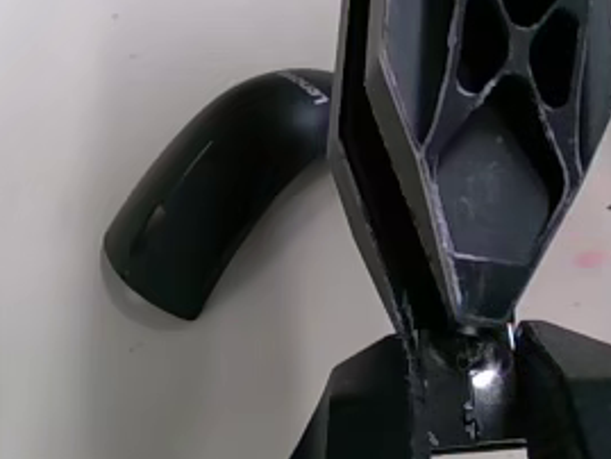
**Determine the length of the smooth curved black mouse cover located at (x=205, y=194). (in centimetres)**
Maybe 9.4 cm.

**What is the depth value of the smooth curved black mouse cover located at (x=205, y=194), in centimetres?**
Approximately 28.9 cm.

